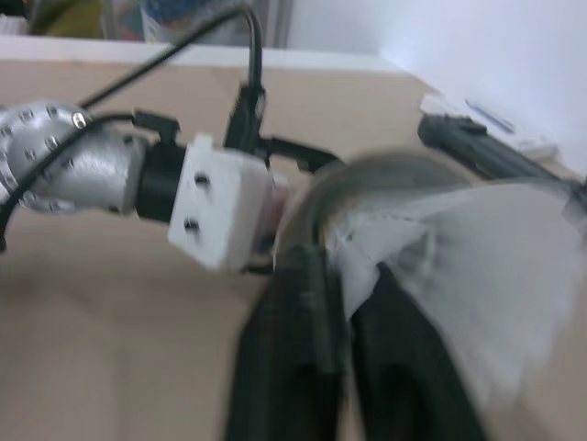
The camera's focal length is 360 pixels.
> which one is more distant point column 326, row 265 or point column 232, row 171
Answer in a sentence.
Out of point column 326, row 265 and point column 232, row 171, the one further from the camera is point column 232, row 171.
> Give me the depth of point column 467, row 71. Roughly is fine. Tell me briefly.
Point column 467, row 71 is at a depth of 26 inches.
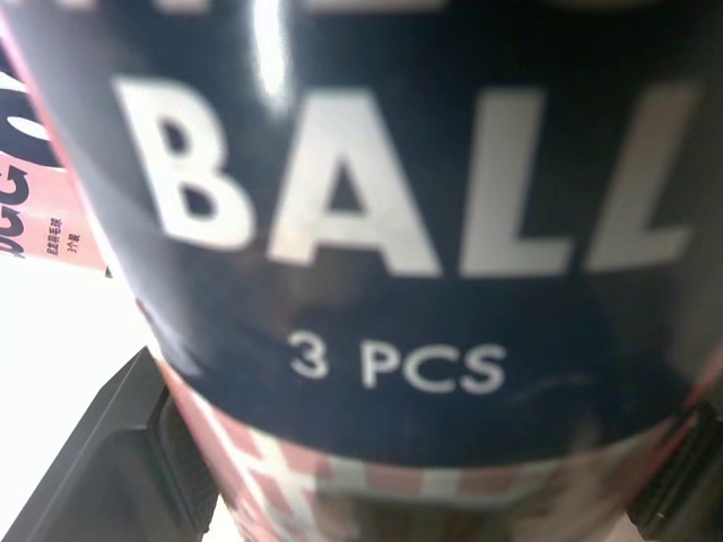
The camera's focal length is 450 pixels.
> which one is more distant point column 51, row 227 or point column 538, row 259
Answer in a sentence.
Out of point column 51, row 227 and point column 538, row 259, the one further from the camera is point column 51, row 227.
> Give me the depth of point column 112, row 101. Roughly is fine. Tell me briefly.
Point column 112, row 101 is at a depth of 2 inches.
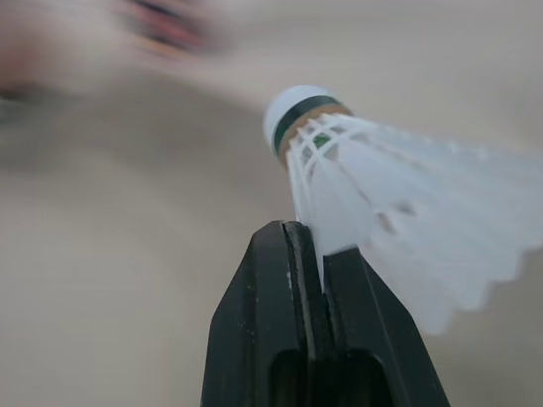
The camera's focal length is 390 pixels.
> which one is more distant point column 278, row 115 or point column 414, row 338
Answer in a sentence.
Out of point column 278, row 115 and point column 414, row 338, the one further from the camera is point column 278, row 115.
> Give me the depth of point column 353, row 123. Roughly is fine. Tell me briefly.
Point column 353, row 123 is at a depth of 4 inches.
